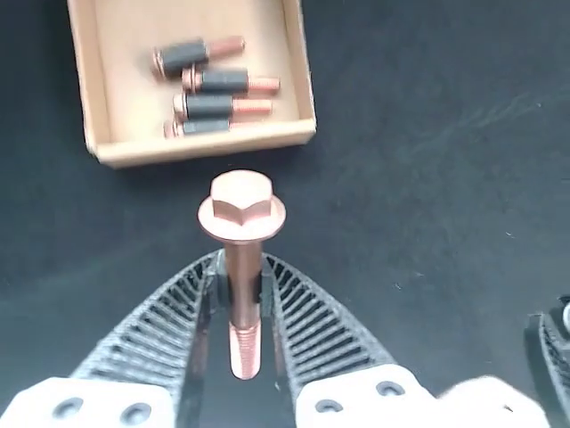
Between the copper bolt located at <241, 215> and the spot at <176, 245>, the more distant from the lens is the spot at <176, 245>.
